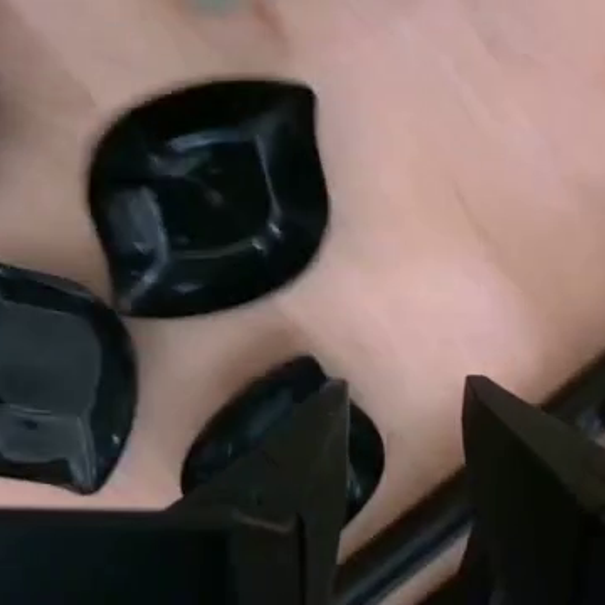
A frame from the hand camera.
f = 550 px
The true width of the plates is 3 in.
